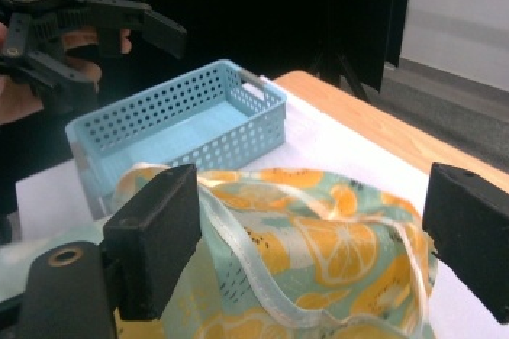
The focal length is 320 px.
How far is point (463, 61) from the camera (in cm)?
158.8
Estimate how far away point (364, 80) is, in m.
1.536
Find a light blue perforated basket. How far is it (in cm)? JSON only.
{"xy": [203, 119], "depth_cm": 60.0}
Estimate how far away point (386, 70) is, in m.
1.898
